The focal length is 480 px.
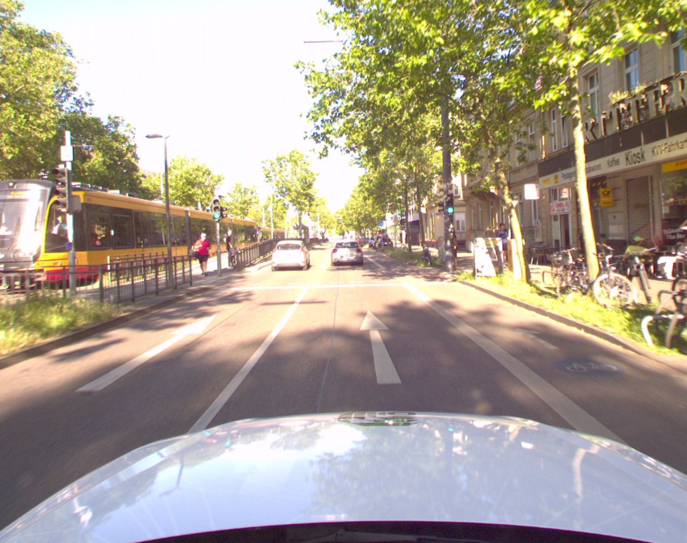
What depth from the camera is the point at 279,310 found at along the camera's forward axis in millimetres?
10226

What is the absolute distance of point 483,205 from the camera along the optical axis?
32776 mm

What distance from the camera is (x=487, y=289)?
483 inches

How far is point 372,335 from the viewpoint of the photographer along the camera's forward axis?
7432mm

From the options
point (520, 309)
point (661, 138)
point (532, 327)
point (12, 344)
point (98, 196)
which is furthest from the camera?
point (98, 196)

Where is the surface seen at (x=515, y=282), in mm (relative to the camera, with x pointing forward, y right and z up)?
(12746, 4719, -275)

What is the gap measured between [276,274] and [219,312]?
457 inches

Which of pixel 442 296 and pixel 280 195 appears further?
pixel 280 195

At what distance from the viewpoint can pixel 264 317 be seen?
30.9ft

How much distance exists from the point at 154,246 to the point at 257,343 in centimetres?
1683

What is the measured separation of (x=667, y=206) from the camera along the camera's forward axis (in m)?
14.1

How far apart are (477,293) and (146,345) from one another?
810 centimetres

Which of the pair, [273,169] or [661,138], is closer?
[661,138]

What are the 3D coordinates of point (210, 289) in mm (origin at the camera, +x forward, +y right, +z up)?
(15288, -4120, -510)

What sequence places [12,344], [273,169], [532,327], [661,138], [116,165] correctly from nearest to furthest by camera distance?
[12,344], [532,327], [661,138], [273,169], [116,165]

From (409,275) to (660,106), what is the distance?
10.1 meters

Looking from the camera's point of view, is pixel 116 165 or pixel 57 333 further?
pixel 116 165

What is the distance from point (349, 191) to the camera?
76.1 meters

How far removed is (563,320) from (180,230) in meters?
22.0

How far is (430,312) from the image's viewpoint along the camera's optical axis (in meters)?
9.38

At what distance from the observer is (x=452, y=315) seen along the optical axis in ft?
29.0

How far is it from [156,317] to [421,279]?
9.46 metres

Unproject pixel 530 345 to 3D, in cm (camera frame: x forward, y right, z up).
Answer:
(633, 251, -97)
